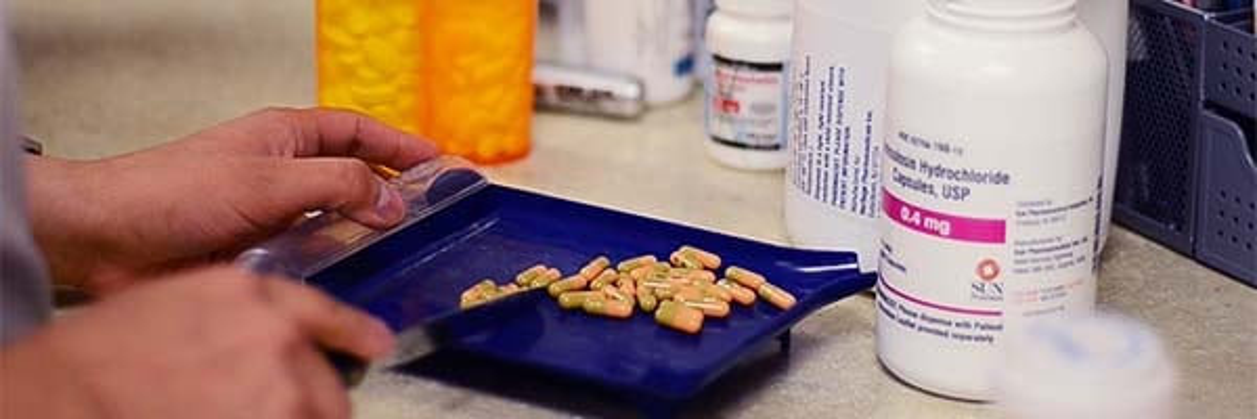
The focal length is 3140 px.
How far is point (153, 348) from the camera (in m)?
0.922
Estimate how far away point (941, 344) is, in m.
1.079
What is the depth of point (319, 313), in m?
0.958
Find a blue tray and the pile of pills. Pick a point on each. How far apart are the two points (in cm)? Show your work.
Blue tray: pixel (558, 332), depth ~ 109.5 cm
Pile of pills: pixel (644, 288), depth ~ 112.3 cm
Gap in the image plane ~ 3.3 cm
Depth gap = 112.3 - 109.5 = 2.8 cm
Straight-line distance = sqrt(gap in the image plane**2 + depth gap**2) = sqrt(3.3**2 + 2.8**2) = 4.3 cm
